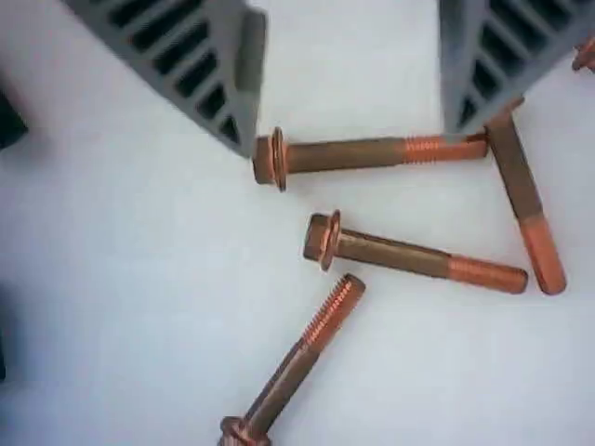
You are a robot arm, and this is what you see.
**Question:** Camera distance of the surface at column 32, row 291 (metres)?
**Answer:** It's about 0.273 m away.

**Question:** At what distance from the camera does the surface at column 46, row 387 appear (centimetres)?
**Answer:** Roughly 26.4 cm from the viewpoint.

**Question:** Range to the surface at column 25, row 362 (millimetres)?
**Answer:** About 266 mm.

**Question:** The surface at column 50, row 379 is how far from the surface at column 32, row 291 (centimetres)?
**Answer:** The distance is about 5.7 cm.

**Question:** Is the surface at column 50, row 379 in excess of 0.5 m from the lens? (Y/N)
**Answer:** N.

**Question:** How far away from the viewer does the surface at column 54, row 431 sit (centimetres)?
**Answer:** The camera is 26.0 cm from the surface at column 54, row 431.

